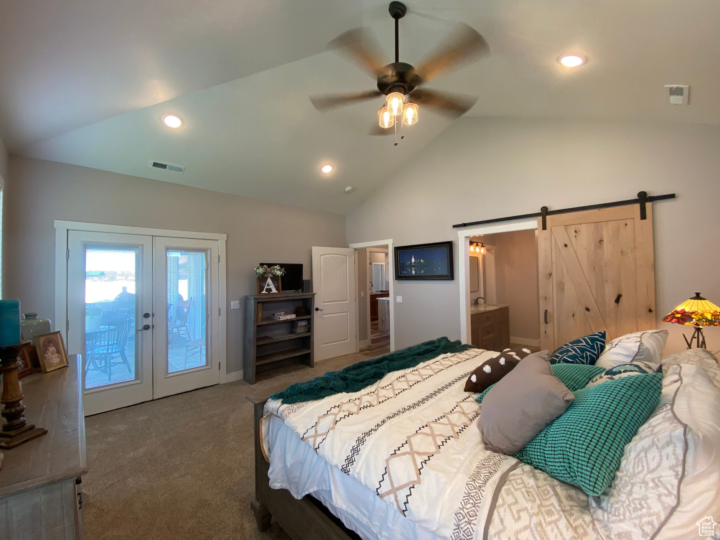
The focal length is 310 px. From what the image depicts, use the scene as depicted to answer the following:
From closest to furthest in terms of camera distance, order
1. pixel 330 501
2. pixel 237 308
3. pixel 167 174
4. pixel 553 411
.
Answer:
pixel 553 411
pixel 330 501
pixel 167 174
pixel 237 308

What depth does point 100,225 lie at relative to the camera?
10.9 feet

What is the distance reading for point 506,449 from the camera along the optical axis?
47.9 inches

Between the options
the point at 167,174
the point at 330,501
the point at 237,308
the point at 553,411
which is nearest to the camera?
the point at 553,411

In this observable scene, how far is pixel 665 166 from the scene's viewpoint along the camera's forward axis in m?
2.69

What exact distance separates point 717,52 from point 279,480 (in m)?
3.14

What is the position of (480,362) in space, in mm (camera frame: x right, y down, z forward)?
(951, 732, 2440)

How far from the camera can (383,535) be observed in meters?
1.14

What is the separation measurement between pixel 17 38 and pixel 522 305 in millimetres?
6953

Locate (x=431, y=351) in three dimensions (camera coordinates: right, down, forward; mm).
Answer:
(626, 714, 2700)

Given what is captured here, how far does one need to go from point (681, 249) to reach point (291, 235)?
4.52 meters

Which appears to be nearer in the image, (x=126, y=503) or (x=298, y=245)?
(x=126, y=503)

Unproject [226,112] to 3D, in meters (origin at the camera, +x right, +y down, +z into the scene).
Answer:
(-1.30, -1.54, 3.01)

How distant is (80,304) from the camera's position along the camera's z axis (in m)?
3.18

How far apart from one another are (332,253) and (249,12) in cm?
381

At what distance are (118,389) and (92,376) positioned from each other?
0.96ft

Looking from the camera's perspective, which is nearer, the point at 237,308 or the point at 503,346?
the point at 237,308

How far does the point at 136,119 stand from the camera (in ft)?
9.46

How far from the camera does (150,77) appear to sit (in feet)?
6.70

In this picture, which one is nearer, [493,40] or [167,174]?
[493,40]

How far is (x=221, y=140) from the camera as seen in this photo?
333 cm

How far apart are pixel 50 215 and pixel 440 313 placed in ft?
15.0

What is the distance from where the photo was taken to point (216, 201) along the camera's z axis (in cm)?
417
